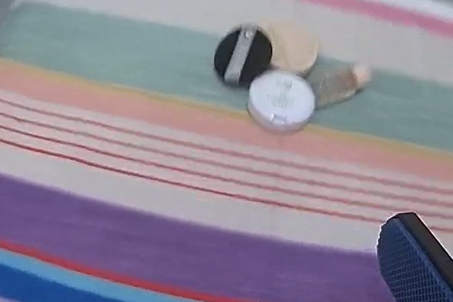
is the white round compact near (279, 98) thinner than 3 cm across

no

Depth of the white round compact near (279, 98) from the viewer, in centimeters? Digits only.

37.9

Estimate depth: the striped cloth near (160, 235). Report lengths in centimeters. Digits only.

31.2

